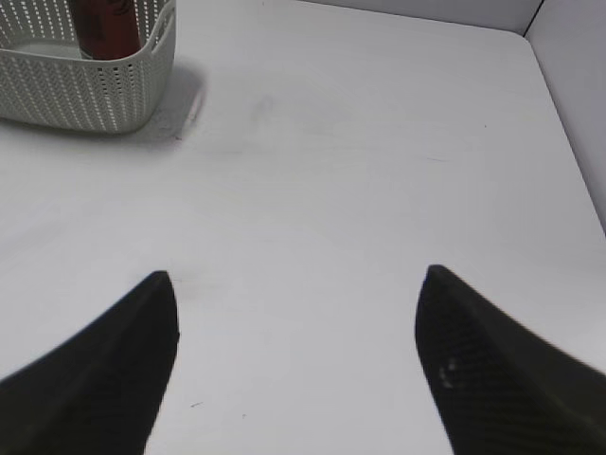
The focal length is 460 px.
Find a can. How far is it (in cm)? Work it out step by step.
Location: (107, 27)
Edge pixels: (75, 32), (136, 23)
Size in pixels = sqrt((136 - 75)^2 + (32 - 23)^2) = 62 px
True size ≈ 5.2 cm
Distance = focal length * true size / size in pixels = 460 * 5.2 / 62 = 38.6 cm
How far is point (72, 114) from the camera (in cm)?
41.1
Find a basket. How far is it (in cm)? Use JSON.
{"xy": [89, 89], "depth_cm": 38.8}
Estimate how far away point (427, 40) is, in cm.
59.7
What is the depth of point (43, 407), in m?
0.065
